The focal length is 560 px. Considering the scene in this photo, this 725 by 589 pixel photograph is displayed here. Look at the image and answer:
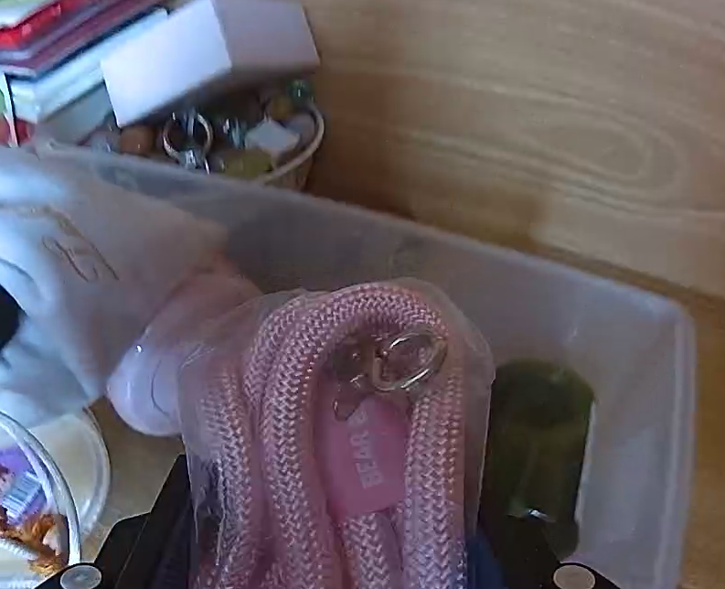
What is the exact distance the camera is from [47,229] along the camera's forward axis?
0.108m

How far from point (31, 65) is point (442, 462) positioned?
0.704 feet

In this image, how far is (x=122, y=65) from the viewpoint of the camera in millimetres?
217

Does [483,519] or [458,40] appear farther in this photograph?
[458,40]

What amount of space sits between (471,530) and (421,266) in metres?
0.091

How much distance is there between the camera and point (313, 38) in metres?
0.253

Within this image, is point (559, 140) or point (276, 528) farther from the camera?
point (559, 140)

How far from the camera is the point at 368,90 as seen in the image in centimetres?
26.3

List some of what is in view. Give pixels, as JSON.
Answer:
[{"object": "coiled pink rope", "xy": [314, 383]}, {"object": "round lidded tub", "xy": [3, 484]}]

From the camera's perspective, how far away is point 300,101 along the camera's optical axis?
0.835 feet

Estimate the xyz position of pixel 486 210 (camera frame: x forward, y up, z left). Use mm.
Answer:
(279, 42, -63)

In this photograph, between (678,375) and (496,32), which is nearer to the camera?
(678,375)

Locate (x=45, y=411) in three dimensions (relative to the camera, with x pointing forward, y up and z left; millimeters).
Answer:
(117, -27, 75)

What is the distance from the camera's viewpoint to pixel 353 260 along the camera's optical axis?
178 millimetres

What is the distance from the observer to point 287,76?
9.78 inches

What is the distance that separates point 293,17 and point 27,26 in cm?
11.9

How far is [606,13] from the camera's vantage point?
196 mm
